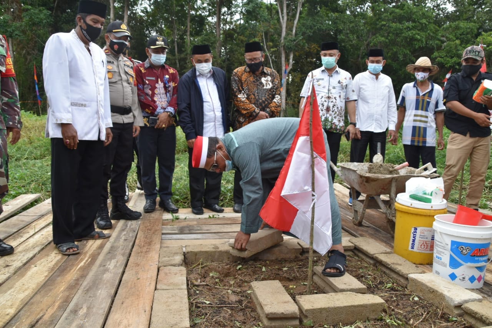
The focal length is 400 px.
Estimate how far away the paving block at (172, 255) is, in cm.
334.2
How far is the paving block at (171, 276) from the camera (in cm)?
289.3
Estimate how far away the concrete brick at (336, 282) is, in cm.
283.6
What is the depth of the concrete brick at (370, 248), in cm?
355.3
